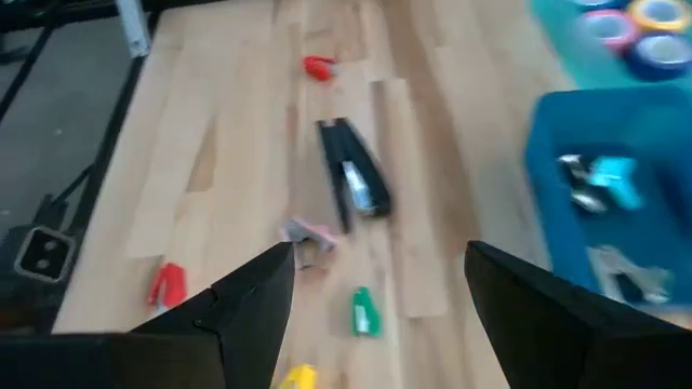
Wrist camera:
What's the spacing between the jaw tips and the black stapler, in centimetres?
The gap is 23.8 centimetres.
What would it take, sideways and vertically, for the arm to point at the blue bin near (x=633, y=120), in centimetres?
Shift it 25.5 centimetres right and 0.7 centimetres up.
what's the forward distance to the blue bin near (x=633, y=120) from the fingertips along the tool axis
Answer in centimetres.
23.9 centimetres in the pointing direction.
